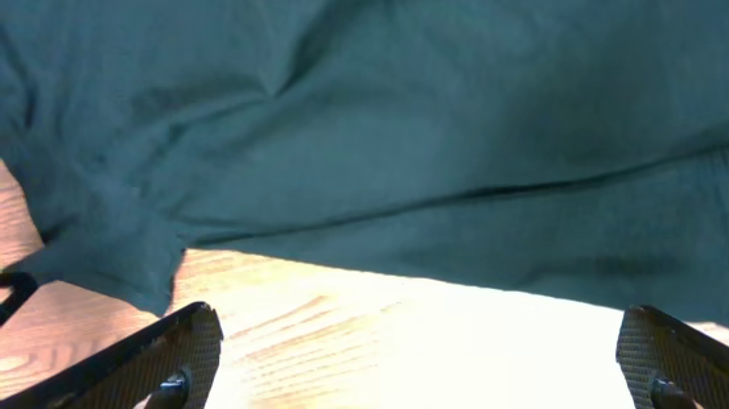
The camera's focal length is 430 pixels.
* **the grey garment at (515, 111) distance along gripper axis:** 6.7 inches.
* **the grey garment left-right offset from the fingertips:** Right: 2.2 inches.
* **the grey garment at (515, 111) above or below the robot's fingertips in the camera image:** Above.
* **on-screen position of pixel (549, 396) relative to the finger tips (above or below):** Below.
